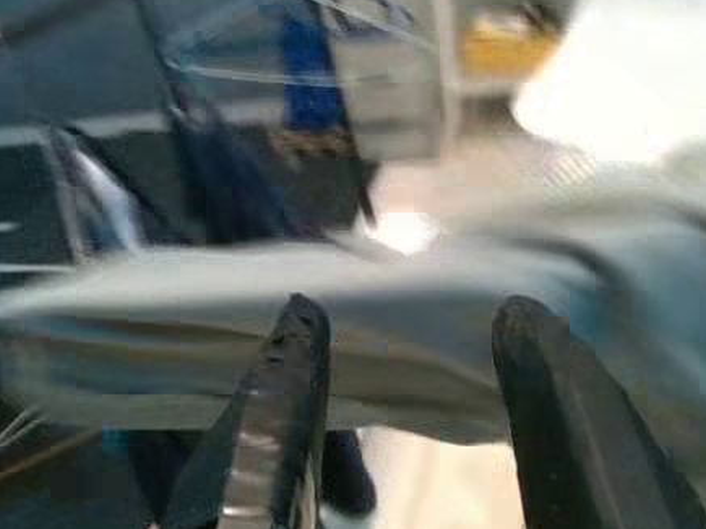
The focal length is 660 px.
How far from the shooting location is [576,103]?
3.594 ft

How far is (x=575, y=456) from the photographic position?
0.236 feet

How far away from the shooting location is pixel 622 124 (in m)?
1.054

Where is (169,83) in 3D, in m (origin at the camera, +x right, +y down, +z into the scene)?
(-0.215, -0.212, 0.762)

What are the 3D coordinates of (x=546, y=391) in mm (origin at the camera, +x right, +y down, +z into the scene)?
(24, 16, 82)

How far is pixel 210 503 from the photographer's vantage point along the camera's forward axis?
6.5cm

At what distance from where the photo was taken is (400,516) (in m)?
0.980

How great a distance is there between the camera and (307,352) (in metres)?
0.087

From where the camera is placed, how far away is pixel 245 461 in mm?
67

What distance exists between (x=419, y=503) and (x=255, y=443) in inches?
38.84

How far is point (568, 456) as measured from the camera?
0.238 feet

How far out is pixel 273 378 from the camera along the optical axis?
7.8 centimetres

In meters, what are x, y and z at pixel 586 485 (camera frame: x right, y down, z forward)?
(0.025, 0.023, 0.069)
